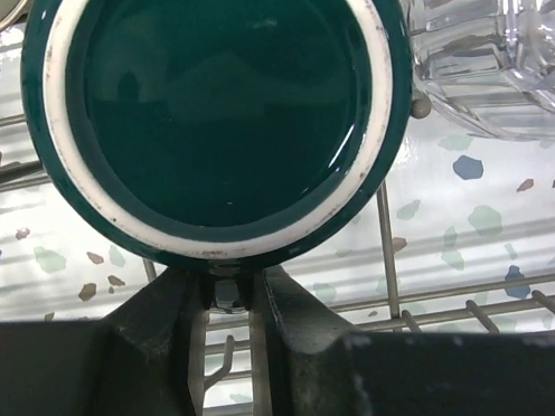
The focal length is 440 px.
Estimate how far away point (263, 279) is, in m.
0.104
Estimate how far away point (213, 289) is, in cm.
11.0
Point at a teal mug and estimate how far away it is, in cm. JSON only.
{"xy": [217, 66], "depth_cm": 9.7}
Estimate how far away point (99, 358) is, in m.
0.036
